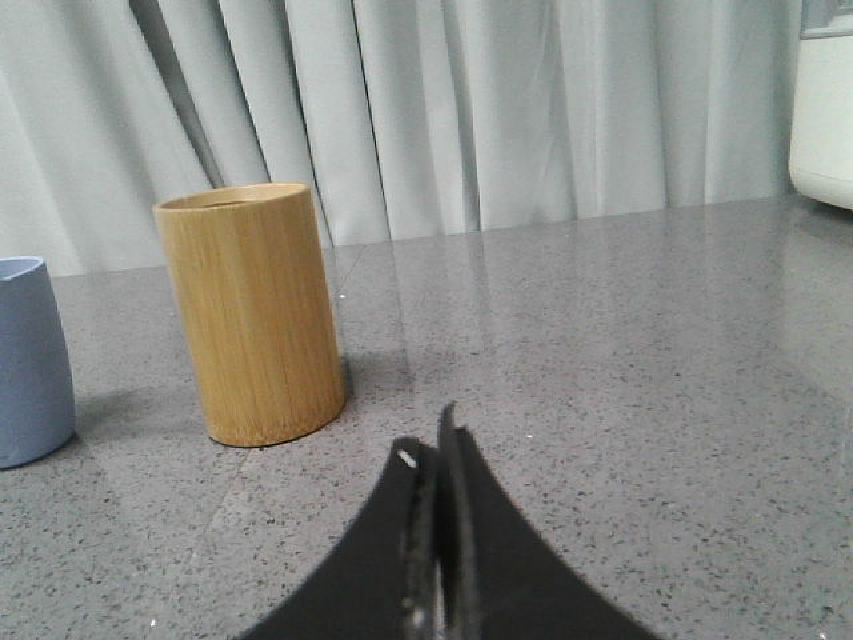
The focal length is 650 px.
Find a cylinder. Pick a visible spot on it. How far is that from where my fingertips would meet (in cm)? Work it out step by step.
Where the fingertips would meet: pixel (439, 484), depth ≈ 11.7 cm
Cylinder: pixel (241, 246), depth ≈ 32.0 cm
Ahead = object depth - fingertip depth = 32.0 - 11.7 = 20.3 cm
Right of the fingertips ≈ -9.1 cm
Down from the fingertips ≈ -6.0 cm
Total distance = √(ahead² + right² + down²) = √(20.3² + (-9.1)² + (-6.0)²) = 23.0 cm
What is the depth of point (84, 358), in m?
0.53
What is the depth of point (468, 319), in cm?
50.2
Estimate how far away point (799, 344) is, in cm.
39.0
